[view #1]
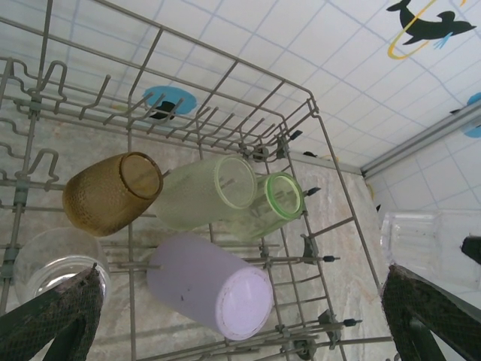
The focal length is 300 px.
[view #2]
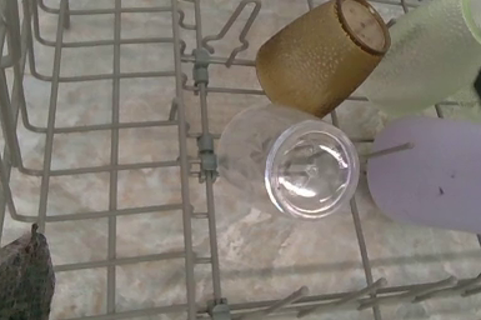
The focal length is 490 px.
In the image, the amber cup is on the right.
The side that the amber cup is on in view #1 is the left.
